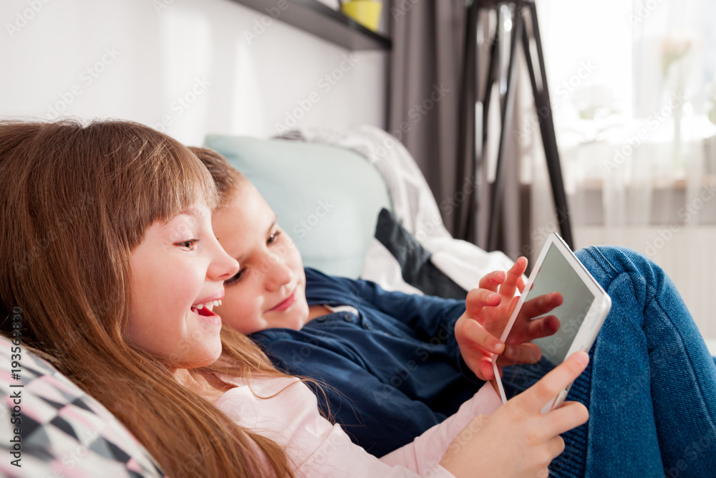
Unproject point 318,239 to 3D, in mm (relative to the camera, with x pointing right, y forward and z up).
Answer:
(-85, 1096, -2)

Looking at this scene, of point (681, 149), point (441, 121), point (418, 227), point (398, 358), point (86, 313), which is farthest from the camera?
point (441, 121)

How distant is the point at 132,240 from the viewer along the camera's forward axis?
0.52m

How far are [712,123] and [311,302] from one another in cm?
159

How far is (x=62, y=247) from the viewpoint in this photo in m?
0.49

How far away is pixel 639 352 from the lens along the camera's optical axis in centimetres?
52

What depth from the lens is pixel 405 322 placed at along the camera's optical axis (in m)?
1.01

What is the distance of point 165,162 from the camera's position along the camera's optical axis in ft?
1.90

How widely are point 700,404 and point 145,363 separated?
541 mm

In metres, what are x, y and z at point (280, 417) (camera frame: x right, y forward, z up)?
(-0.09, 0.56, -0.20)

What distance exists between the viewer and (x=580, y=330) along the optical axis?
0.42 m

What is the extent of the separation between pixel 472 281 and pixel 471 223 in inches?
29.6

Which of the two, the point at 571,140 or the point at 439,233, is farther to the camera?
the point at 571,140

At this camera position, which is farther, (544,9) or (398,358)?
(544,9)

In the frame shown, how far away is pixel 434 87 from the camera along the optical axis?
226cm

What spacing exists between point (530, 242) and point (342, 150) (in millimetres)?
1142

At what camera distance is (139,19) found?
1157mm

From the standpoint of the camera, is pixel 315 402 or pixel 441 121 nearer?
pixel 315 402

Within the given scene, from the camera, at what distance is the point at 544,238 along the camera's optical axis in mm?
2109

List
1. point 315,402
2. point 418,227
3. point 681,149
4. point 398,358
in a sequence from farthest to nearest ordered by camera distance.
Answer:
1. point 681,149
2. point 418,227
3. point 398,358
4. point 315,402

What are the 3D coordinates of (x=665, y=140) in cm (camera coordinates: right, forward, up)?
(109, 179, 35)

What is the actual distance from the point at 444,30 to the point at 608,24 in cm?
65

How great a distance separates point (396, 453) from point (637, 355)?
31 cm
